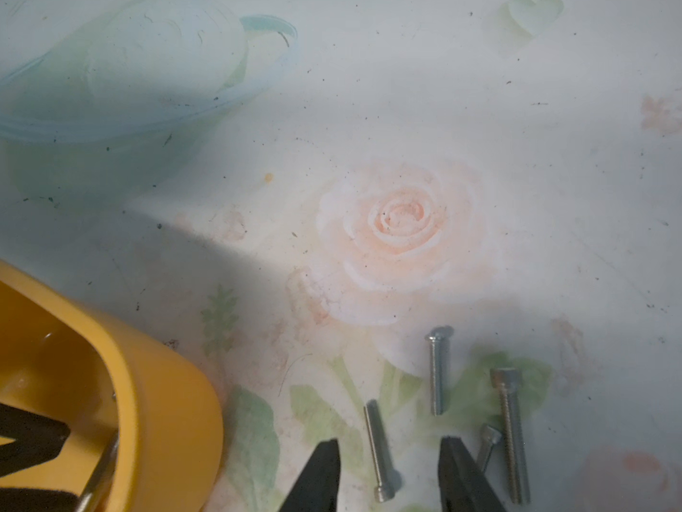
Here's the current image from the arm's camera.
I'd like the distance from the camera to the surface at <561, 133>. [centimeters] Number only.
17.0
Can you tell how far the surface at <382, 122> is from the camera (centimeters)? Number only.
20.4
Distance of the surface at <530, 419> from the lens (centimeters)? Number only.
12.9
